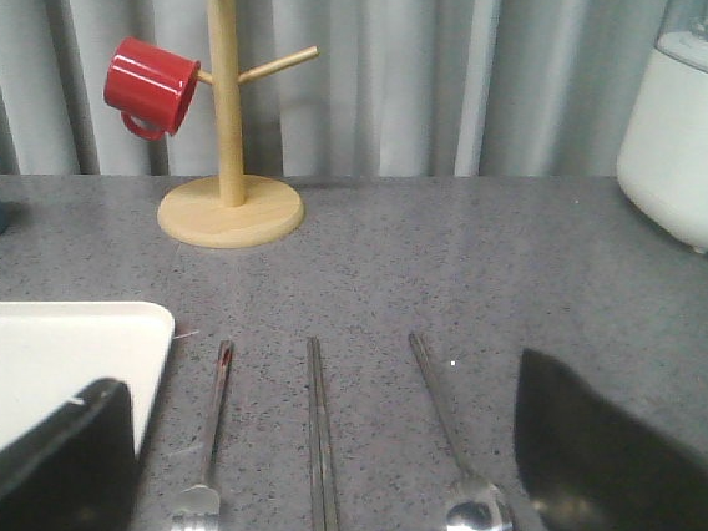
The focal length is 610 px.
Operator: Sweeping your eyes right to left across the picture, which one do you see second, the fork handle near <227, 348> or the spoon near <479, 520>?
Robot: The fork handle
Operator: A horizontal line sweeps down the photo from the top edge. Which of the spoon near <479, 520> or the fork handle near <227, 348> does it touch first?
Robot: The fork handle
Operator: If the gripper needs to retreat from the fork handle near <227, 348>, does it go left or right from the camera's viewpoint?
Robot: Right
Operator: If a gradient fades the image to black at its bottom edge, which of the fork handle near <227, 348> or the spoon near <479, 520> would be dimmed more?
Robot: The spoon
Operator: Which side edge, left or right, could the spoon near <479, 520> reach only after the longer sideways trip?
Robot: Left
